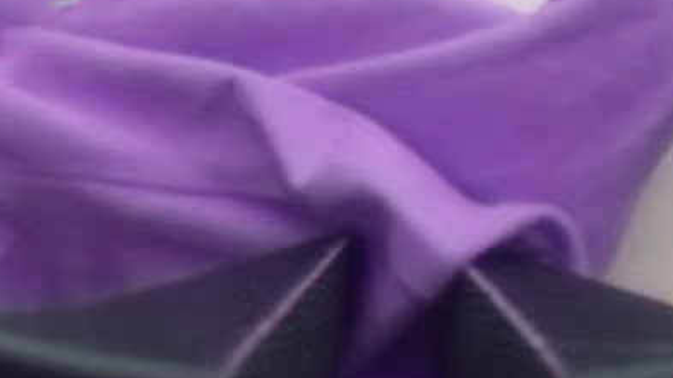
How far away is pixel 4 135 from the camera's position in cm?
15.1

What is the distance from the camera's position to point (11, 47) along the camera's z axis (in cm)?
15.7

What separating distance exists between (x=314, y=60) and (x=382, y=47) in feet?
0.052

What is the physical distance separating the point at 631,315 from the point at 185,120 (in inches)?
4.28

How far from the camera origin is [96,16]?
14.5 centimetres

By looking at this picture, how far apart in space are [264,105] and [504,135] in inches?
1.97

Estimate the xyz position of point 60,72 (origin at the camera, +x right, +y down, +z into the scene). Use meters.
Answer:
(-0.077, -0.029, 0.147)

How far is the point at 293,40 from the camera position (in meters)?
0.126

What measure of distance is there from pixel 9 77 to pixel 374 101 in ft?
0.370

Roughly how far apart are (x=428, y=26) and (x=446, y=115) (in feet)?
0.062

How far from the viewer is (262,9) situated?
0.126 meters

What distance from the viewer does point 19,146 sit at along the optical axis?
15.0cm

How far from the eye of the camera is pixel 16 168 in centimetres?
15.3

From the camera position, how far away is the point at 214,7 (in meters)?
0.131

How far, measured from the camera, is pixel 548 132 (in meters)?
0.109

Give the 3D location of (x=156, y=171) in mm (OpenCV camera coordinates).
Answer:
(-44, -3, 140)

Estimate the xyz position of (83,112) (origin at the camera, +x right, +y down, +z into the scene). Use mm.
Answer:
(-68, -18, 146)
